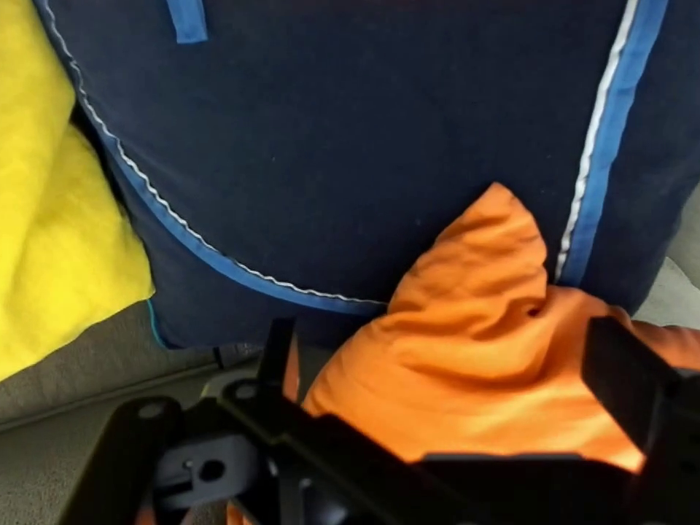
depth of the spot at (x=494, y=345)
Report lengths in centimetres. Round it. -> 27 centimeters
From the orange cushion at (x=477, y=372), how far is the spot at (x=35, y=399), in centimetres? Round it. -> 39 centimeters
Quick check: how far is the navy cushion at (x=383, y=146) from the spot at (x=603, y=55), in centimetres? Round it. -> 10 centimeters
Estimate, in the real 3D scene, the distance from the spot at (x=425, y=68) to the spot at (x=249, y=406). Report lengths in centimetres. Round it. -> 18 centimeters
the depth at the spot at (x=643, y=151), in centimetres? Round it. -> 27 centimeters
